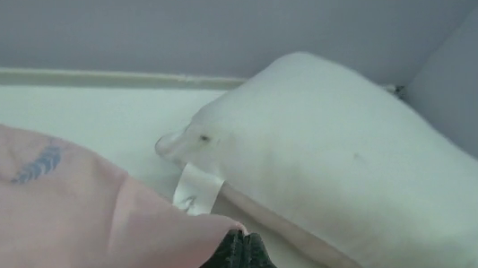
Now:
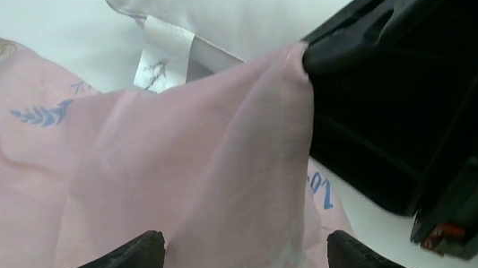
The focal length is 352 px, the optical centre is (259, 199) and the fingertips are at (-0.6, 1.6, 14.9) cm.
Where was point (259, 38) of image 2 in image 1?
[276, 191]
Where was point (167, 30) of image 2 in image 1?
[201, 177]
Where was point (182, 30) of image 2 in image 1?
[213, 177]
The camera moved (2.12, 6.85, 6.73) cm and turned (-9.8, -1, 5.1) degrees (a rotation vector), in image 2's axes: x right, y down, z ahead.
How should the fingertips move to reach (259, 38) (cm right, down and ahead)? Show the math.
Same point in image 1: (276, 191)
Lens distortion: small
With the camera's turn undone = (276, 191) rotated by (9.8, 1, -5.1) degrees = (279, 128)
Parallax in y = 128 - 38 = 90 px
Pixels from centre = 128 - 199 = -71 px
Depth = (focal length * move down - pixels from centre * move ahead) / parallax = (352 * 6.85 - (-71) * 6.73) / 90 = (2411.2 - (-477.83)) / 90 = 2889.03 / 90 = 32.1 cm
Right of the camera: about 0.0 cm
Down from the camera: about -14.9 cm
From the fingertips = (right, down, depth) - fingertips = (0.0, -14.9, 32.1) - (-0.6, 1.6, 14.9) = (0.6, -16.5, 17.2) cm
Would the fingertips close on that exact spot? no
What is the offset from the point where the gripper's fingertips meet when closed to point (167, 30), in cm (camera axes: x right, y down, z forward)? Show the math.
Same point in image 1: (201, 177)
Lens distortion: small
With the camera's turn undone = (201, 177) rotated by (9.8, 1, -5.1) degrees = (201, 121)
Parallax in y = 121 - 30 = 91 px
Pixels from centre = 121 - 199 = -78 px
Depth = (focal length * move down - pixels from centre * move ahead) / parallax = (352 * 6.85 - (-78) * 6.73) / 91 = (2411.2 - (-524.94)) / 91 = 2936.14 / 91 = 32.3 cm
Right of the camera: about -8.6 cm
Down from the camera: about -15.6 cm
From the fingertips = (right, down, depth) - fingertips = (-8.6, -15.6, 32.3) - (-0.6, 1.6, 14.9) = (-8.0, -17.2, 17.4) cm
Would the fingertips close on that exact spot? no
